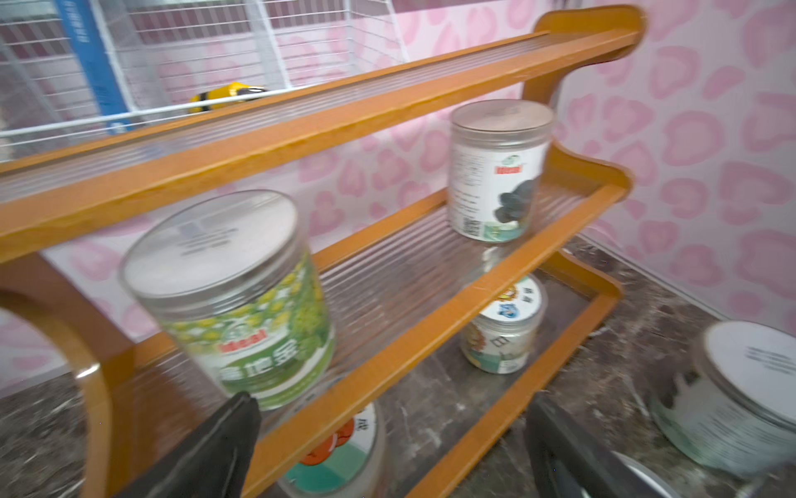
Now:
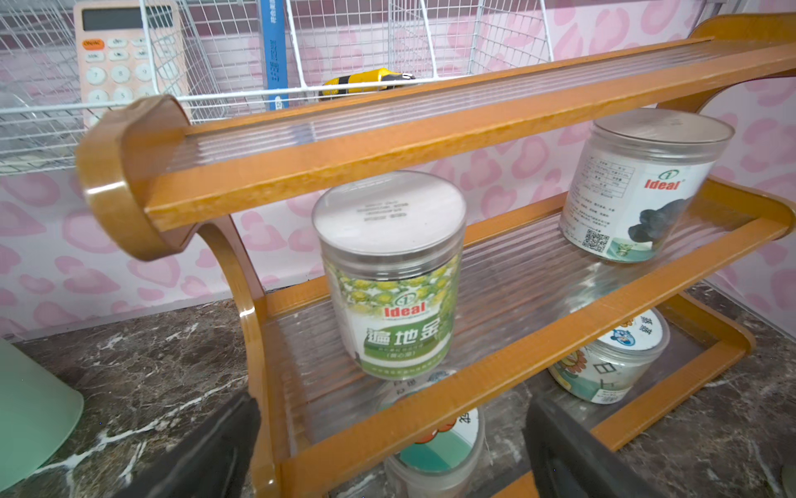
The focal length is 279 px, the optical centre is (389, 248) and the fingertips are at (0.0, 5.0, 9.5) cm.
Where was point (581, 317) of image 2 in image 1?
[455, 303]
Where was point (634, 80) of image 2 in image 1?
[447, 80]
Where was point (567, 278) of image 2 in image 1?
[449, 266]
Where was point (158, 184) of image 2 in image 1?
out of view
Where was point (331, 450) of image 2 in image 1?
out of view
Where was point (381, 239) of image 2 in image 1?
[193, 275]
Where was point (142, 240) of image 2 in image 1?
out of view
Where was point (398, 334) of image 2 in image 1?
[247, 366]
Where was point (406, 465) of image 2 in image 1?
[302, 492]
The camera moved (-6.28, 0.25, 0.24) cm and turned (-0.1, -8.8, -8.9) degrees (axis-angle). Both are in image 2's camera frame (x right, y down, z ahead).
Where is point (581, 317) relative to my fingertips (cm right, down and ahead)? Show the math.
Same point in image 1: (455, 303)
Lens distortion: small
Without the rotation = (455, 303) rotated by (0.1, 8.8, 8.9) degrees = (492, 319)
Shift in x = 492 - 581 = -89 px
Pixels from centre = 492 - 389 = 103 px
Depth = (focal length * move right - pixels from centre * move ahead) / shift = (279 * (-6.28) - 103 * 0.24) / (-89) = (-1752.12 - 24.72) / (-89) = -1776.84 / (-89) = 20.0 cm
Right of the camera ≈ 13.9 cm
Down from the camera ≈ 4.6 cm
From the fingertips = (right, down, depth) - fingertips = (13.9, 4.6, 20.0) - (0.0, 5.0, 9.5) = (13.9, -0.4, 10.5) cm
Between the fingers? no
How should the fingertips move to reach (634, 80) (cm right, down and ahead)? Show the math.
Same point in image 1: (447, 80)
Lens distortion: small
Without the rotation = (447, 80) rotated by (0.1, 8.8, 8.9) degrees = (521, 85)
Shift in x = 521 - 634 = -113 px
Pixels from centre = 521 - 389 = 132 px
Depth = (focal length * move right - pixels from centre * move ahead) / shift = (279 * (-6.28) - 132 * 0.24) / (-113) = (-1752.12 - 31.68) / (-113) = -1783.8 / (-113) = 15.8 cm
Right of the camera ≈ 14.0 cm
Down from the camera ≈ -8.9 cm
From the fingertips = (right, down, depth) - fingertips = (14.0, -8.9, 15.8) - (0.0, 5.0, 9.5) = (14.0, -13.9, 6.3) cm
Between the fingers? no
